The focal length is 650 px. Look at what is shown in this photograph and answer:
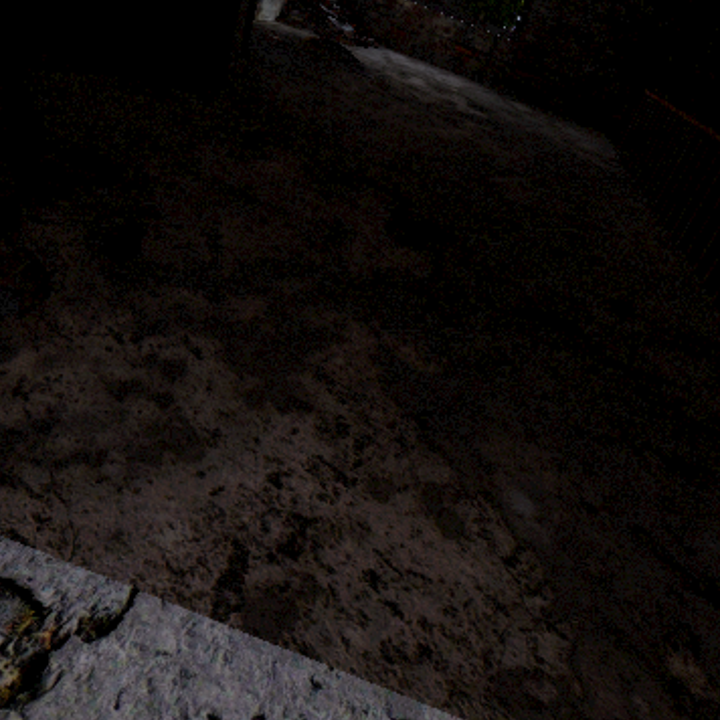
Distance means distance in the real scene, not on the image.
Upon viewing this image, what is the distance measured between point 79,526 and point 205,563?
0.25 meters

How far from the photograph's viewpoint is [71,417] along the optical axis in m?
1.51

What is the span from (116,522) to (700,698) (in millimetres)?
1274

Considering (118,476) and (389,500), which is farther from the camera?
(389,500)

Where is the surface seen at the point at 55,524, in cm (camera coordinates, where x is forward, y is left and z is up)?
(127, 57, -31)

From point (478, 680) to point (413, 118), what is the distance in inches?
208

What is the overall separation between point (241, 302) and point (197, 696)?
1312mm

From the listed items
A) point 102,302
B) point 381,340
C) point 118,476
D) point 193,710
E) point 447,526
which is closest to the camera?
point 193,710

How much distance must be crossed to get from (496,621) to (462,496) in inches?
14.3

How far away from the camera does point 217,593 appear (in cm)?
124

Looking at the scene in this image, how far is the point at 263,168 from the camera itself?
10.9 feet

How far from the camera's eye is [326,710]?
3.67ft

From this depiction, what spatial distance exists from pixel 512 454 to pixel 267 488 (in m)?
0.77

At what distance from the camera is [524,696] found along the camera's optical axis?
1.25 metres

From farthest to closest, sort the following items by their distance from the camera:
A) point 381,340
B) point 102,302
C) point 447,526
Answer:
point 381,340, point 102,302, point 447,526

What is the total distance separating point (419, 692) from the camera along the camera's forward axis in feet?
3.91

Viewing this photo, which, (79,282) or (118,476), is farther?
(79,282)

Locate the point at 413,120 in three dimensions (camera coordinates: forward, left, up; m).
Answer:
(5.66, -0.49, 2.12)

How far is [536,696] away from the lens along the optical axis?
4.12 feet

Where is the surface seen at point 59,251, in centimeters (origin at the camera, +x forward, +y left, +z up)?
(208, 94, 34)

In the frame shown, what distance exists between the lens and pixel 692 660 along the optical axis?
1.44 metres

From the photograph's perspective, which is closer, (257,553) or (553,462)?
(257,553)

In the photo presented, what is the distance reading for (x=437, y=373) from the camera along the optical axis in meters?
2.16
